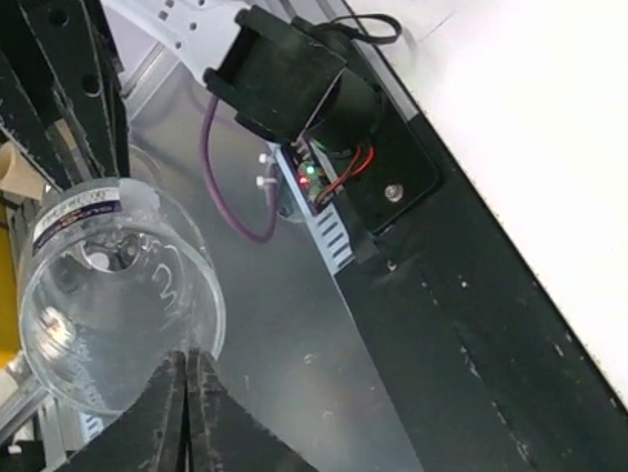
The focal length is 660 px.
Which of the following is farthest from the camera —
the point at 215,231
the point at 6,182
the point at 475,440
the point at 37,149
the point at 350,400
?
the point at 6,182

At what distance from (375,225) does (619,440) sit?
8.67 inches

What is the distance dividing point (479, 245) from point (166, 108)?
431mm

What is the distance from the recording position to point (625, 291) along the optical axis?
1.379 ft

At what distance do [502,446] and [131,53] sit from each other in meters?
0.61

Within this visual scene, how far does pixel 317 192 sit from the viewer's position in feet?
1.93

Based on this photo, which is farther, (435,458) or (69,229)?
(435,458)

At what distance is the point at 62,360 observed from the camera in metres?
0.17

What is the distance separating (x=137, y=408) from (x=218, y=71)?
1.344 feet

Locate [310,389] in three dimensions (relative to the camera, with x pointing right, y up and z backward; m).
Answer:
(-0.004, -0.125, -0.541)

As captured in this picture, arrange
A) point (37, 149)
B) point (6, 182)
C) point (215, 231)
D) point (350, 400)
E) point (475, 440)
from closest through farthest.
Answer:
1. point (37, 149)
2. point (475, 440)
3. point (350, 400)
4. point (215, 231)
5. point (6, 182)

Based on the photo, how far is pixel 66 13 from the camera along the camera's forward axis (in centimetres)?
24.4

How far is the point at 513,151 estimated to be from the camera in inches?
19.20

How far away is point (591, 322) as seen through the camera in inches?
16.80

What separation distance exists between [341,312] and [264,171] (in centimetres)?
17.2

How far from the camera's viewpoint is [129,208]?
0.566 feet

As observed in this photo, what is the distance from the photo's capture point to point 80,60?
255mm

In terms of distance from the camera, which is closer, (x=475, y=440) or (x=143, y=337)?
(x=143, y=337)

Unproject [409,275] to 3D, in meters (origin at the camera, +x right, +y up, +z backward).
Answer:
(0.068, -0.030, -0.512)

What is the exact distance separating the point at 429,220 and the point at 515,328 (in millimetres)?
103

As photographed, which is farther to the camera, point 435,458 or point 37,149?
point 435,458

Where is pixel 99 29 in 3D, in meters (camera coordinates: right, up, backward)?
(-0.096, 0.092, -0.288)

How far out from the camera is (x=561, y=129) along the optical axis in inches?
18.52
